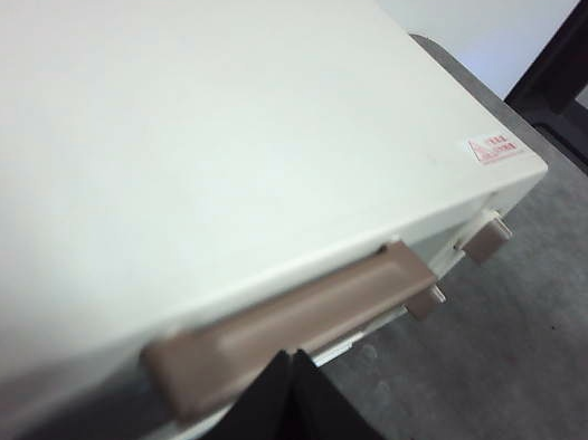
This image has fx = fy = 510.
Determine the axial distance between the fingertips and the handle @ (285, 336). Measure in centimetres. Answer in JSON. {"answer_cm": 5.5}
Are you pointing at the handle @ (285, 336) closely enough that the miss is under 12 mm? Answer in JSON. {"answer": false}
